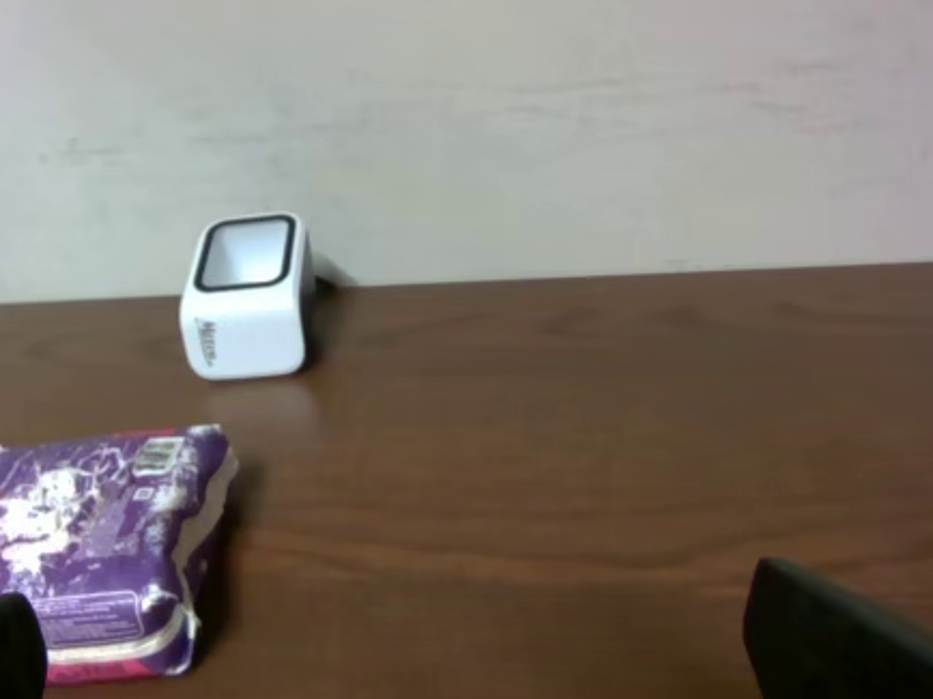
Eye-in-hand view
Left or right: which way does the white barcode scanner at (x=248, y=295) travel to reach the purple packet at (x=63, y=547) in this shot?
left
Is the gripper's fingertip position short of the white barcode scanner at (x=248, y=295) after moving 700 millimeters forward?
nope
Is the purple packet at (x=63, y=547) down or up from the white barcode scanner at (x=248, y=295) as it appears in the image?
down
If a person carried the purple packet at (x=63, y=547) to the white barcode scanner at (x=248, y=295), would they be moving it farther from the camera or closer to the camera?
farther
